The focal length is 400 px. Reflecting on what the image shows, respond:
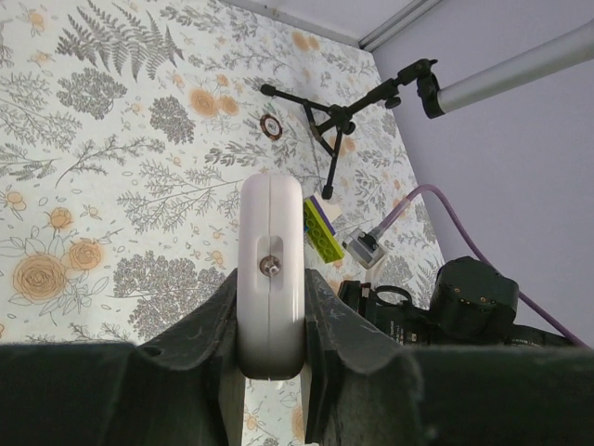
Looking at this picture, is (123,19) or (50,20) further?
(123,19)

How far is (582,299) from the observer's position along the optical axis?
709 mm

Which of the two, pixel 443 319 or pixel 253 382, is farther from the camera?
pixel 253 382

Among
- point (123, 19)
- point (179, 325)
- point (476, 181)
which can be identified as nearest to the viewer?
point (179, 325)

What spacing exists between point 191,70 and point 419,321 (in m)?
0.41

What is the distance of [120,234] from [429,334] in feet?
1.06

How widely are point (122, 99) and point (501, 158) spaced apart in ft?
2.22

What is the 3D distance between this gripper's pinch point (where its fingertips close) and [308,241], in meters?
0.42

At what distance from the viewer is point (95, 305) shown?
34.8 cm

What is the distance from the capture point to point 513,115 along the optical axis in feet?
2.47

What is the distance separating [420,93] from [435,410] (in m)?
0.53

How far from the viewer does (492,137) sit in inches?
30.70

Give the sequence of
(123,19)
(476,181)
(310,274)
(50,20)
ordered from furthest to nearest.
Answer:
(476,181), (123,19), (50,20), (310,274)

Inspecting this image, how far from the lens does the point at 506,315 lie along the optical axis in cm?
35.2

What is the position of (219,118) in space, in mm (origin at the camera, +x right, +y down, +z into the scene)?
(-102, -137, 522)

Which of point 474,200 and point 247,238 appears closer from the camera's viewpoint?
point 247,238

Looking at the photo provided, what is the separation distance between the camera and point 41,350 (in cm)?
3.4

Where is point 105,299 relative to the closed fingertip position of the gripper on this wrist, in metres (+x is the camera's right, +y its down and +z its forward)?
(-0.168, 0.049, 0.207)

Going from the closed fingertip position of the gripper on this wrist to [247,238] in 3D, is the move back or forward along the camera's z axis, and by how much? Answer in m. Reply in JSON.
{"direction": "back", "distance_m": 0.046}

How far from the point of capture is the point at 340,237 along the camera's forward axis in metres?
0.62

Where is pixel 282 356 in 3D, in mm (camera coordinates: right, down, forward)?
(-4, 33, 99)

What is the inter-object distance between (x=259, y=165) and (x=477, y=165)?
486 mm

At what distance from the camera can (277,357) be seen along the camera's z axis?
9.8 centimetres

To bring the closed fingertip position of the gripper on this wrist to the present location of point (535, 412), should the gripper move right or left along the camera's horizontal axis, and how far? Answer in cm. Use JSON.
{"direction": "right", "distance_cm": 2.6}

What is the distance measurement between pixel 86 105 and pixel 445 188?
27.38 inches

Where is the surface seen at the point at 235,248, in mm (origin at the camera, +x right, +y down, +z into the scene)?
(-74, 30, 475)

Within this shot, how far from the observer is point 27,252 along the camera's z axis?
0.32 m
